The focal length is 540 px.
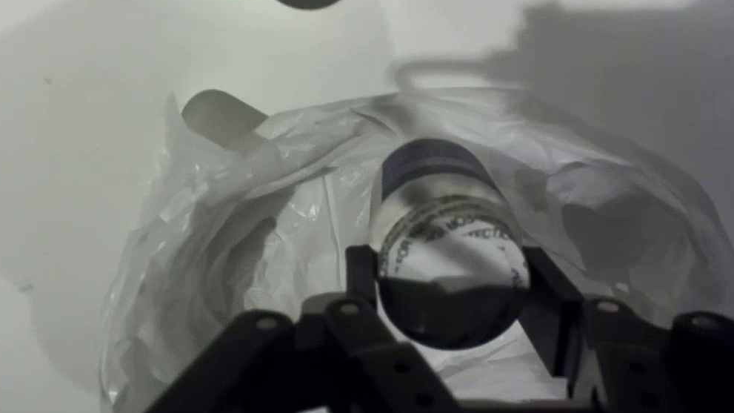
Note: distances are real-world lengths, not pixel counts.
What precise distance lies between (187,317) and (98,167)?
95mm

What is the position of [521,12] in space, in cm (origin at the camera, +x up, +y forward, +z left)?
(8.3, 23.7, -6.6)

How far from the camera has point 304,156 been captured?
0.679ft

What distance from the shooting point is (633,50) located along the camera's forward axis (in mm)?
237

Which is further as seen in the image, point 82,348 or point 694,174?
point 82,348

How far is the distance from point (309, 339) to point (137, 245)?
120 mm

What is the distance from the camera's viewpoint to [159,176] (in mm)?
287

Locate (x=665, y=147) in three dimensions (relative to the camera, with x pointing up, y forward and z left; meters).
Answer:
(0.027, 0.250, -0.134)

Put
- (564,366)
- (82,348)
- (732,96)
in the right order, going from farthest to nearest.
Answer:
(82,348) > (732,96) > (564,366)

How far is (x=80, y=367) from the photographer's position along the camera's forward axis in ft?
1.13

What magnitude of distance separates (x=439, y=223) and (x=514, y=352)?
0.17 metres

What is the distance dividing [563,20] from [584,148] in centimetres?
6.0

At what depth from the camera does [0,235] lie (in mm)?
314

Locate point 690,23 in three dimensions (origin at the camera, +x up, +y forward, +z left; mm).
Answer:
(76, 230, -134)

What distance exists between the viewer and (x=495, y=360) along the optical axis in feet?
0.97

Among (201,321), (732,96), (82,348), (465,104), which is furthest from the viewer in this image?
(82,348)

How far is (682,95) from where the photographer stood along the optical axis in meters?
0.24

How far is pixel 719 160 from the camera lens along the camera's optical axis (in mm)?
249

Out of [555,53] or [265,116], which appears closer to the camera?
[555,53]

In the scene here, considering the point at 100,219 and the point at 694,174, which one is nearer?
the point at 694,174

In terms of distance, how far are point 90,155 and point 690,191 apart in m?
0.30

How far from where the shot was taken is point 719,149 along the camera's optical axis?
9.74 inches

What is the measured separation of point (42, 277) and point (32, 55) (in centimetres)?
13.3
